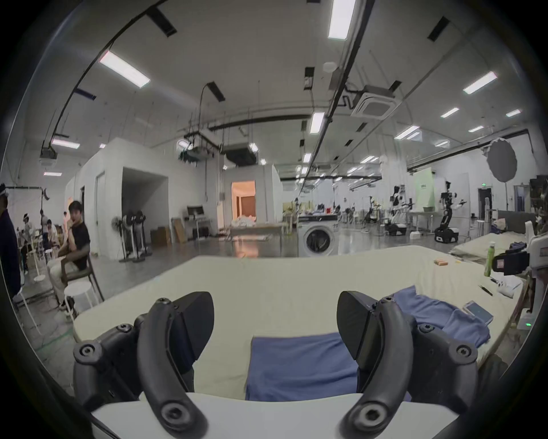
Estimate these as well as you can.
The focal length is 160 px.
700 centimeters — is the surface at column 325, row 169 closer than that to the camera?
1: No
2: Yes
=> 1
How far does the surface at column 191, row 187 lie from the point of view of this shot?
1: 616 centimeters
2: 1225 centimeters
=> 1
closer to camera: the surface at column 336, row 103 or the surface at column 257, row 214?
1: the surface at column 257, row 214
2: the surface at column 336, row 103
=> 2
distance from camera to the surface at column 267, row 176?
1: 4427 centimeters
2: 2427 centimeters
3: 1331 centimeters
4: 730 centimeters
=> 4
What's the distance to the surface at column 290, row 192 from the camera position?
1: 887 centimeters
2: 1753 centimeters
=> 1
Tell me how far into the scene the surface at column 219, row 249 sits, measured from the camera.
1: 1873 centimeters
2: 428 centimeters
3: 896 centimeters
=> 2
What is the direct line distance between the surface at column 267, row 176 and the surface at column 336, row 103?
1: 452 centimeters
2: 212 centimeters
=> 1
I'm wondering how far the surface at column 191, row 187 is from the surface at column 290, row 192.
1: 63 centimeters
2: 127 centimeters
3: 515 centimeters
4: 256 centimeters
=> 3
